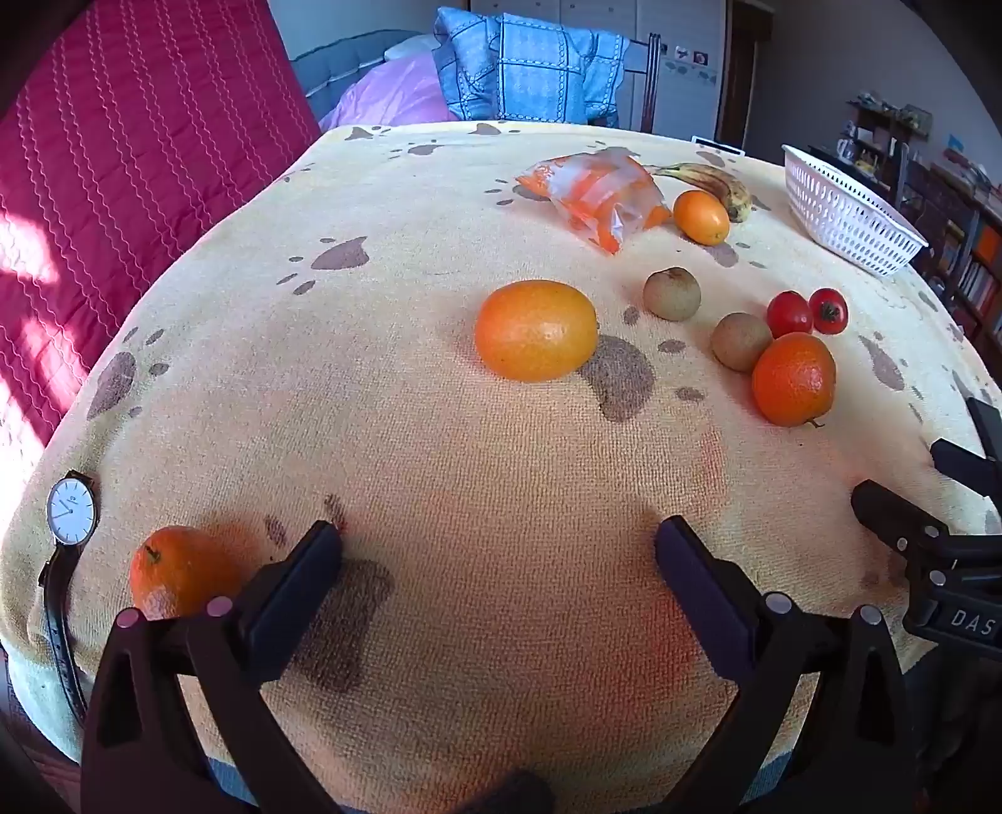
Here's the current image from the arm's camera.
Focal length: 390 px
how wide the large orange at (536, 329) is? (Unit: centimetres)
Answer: about 4.4 cm
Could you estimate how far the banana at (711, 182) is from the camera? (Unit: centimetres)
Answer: about 28.3 cm
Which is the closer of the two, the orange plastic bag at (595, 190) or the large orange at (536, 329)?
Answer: the large orange
